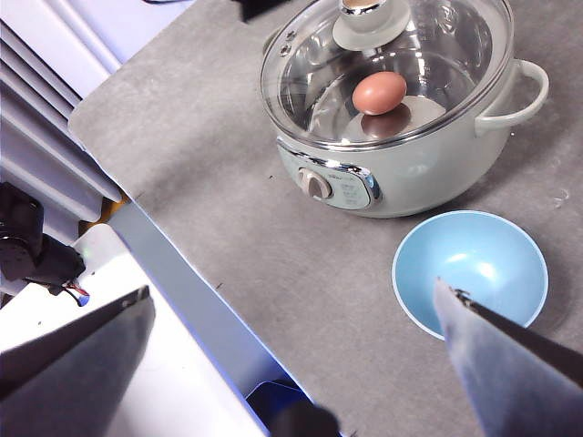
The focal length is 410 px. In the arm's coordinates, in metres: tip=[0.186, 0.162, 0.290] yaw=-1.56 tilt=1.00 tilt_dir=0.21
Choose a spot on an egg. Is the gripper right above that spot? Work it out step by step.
Egg: at (381, 92)
Where the gripper would land: (386, 424)
Error right in the image ~ 0.037 m
Error up in the image ~ 0.290 m
Image right, in the arm's axes = (cos(yaw), sin(yaw)) = (cos(-1.56), sin(-1.56)) = (0.011, -1.000)
Image up, in the arm's axes = (-sin(yaw), cos(yaw)) = (1.000, 0.011)
Move = error right * image right + error up * image up = 0.037 * (0.011, -1.000) + 0.290 * (1.000, 0.011) = (0.290, -0.034) m
New position = tip + move = (0.186, 0.162) + (0.290, -0.034) = (0.476, 0.128) m
Length of the move = sqrt(0.290**2 + (-0.034)**2) = 0.292 m
Lined up (within 0.02 m)? 0.292 >= 0.02, so no
